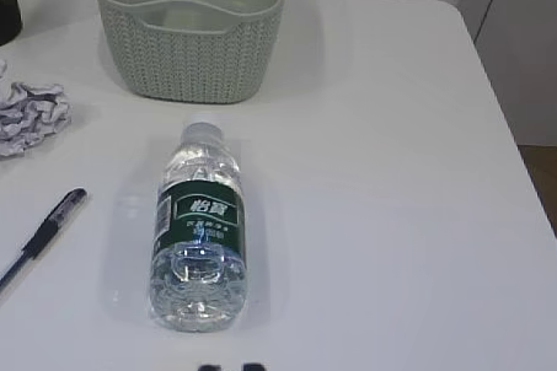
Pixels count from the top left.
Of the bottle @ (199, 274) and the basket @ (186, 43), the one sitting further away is the basket.
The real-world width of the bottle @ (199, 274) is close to 5.6 cm.
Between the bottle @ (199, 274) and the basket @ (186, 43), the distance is 22.1 cm.
